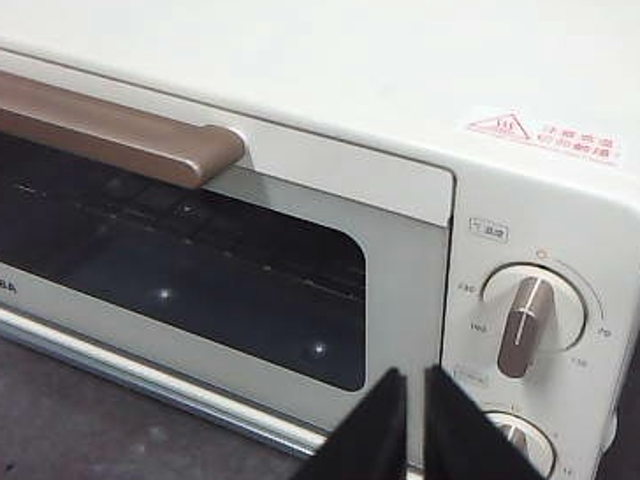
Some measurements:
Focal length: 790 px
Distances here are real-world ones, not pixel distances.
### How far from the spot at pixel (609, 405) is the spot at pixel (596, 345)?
28 mm

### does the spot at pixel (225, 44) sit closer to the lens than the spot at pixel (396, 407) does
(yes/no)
no

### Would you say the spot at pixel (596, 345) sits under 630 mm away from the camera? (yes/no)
yes

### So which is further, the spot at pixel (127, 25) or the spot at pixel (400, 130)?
the spot at pixel (127, 25)

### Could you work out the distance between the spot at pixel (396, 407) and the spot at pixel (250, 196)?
207 mm

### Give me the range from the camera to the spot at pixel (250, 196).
306 mm

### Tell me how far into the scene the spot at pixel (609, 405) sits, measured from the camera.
273 mm

